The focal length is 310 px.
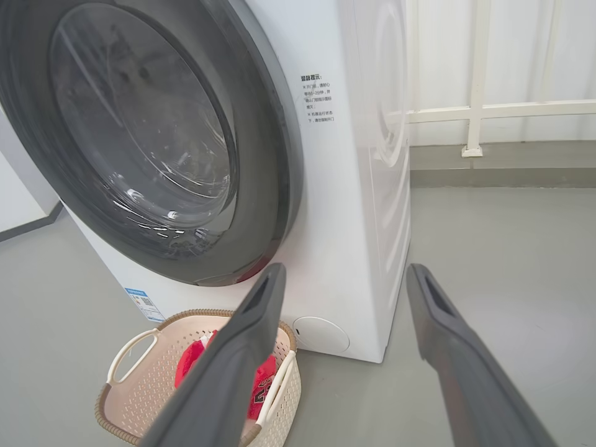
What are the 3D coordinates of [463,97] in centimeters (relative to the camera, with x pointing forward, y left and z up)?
(112.1, -62.2, 48.1)

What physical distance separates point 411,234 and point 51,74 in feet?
2.811

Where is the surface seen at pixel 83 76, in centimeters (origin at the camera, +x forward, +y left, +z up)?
(48.5, 30.9, 21.2)

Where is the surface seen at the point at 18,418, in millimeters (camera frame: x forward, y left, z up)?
(671, 610, -423)

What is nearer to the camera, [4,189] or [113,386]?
[113,386]

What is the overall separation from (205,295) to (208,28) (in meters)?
0.467

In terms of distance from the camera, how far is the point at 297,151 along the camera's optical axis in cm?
35.2

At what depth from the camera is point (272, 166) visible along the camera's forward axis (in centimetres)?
34.7

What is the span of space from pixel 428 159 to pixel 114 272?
3.636ft

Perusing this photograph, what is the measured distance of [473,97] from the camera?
1063 millimetres

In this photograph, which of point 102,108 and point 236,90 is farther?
point 102,108

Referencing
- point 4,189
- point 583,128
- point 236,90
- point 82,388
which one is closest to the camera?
point 236,90

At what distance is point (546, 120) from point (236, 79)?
129.8cm

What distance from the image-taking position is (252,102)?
1.042 ft

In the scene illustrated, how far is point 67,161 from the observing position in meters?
0.545

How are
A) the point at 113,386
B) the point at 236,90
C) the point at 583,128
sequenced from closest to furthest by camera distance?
the point at 236,90
the point at 113,386
the point at 583,128

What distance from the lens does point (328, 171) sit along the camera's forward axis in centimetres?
36.7

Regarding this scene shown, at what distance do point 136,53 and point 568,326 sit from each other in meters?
0.853

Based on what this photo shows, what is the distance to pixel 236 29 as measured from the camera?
11.63 inches

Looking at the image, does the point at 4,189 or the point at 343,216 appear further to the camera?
the point at 4,189

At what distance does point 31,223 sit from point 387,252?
192.7cm

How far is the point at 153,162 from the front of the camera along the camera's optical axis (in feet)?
1.793

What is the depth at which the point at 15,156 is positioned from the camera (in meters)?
1.625
